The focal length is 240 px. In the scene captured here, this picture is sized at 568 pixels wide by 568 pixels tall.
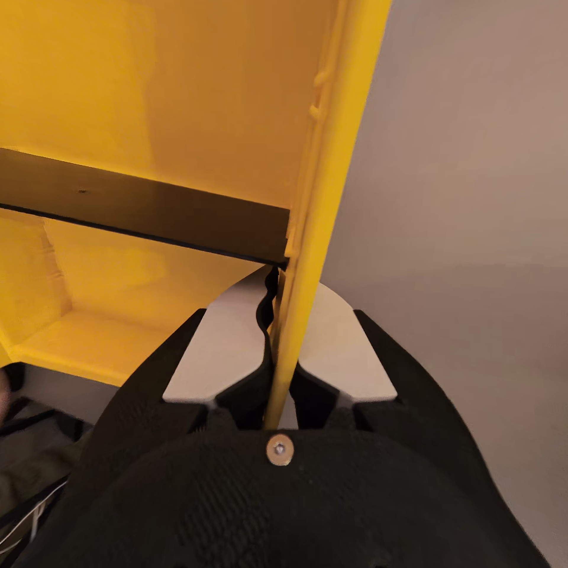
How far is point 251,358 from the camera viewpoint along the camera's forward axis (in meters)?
0.07

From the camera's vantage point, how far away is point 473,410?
21.7cm

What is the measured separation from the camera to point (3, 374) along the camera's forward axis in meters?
0.48

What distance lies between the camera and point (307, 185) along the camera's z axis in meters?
0.07

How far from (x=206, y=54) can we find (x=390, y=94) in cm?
20.6

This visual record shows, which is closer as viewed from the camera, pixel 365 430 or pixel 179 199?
pixel 365 430

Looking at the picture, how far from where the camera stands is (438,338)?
22.7 centimetres

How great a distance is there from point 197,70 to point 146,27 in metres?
0.03

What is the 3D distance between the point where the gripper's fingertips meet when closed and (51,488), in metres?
0.46

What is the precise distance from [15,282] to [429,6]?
0.43 metres

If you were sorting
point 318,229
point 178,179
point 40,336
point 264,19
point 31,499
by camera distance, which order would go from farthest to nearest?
point 31,499 > point 40,336 > point 178,179 > point 264,19 > point 318,229

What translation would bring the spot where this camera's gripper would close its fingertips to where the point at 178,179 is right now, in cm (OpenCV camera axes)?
(-6.4, -5.8, 0.2)

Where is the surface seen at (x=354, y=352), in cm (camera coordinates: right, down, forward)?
(2.3, 2.2, 7.7)

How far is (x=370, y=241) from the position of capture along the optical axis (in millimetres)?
250

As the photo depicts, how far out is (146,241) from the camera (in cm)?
17.1

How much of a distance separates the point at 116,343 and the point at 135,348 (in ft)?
0.05

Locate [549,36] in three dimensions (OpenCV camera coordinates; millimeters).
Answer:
(220, -205, 198)

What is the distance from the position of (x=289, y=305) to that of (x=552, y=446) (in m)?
0.28

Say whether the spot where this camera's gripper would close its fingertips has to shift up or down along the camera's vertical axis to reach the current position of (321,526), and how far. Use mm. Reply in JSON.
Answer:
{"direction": "down", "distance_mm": 48}

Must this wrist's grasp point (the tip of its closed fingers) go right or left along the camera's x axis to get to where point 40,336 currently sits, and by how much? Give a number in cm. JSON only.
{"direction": "left", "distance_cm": 18.9}

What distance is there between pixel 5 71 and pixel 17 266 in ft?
0.39

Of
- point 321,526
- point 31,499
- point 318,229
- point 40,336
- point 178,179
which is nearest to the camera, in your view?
point 321,526

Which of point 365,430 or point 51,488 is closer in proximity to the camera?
point 365,430

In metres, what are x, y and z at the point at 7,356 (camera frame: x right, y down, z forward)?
(-0.203, 0.053, 0.175)

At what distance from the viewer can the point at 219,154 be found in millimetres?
138

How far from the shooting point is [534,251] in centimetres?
20.1

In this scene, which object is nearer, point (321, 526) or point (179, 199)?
point (321, 526)
